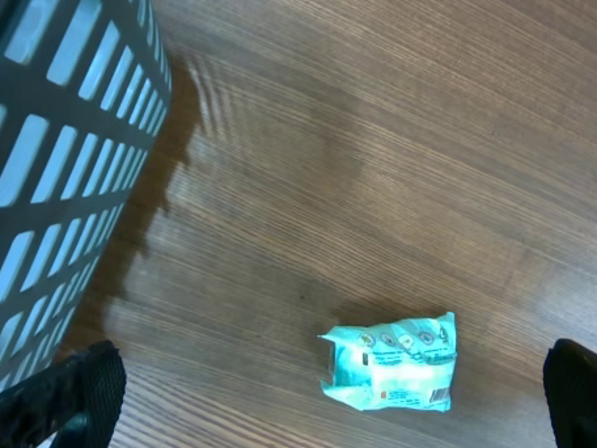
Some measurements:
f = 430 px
What would a ruler say the green packet is, lengthwise? Tell me briefly. Answer: Measured along its longest side, the green packet is about 9.7 centimeters.
For a 10 centimeters opening, is the green packet narrow enough? Reply YES or NO. Answer: YES
